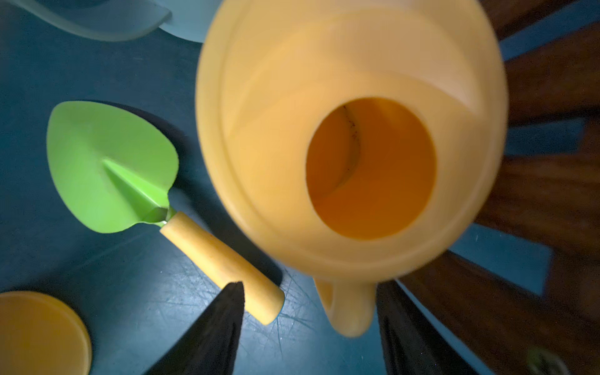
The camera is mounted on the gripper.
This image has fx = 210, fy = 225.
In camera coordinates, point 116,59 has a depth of 156 mm.
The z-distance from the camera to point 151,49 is 159 mm.
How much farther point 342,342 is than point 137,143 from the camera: 48 mm.
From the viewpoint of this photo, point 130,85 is 158 mm away.
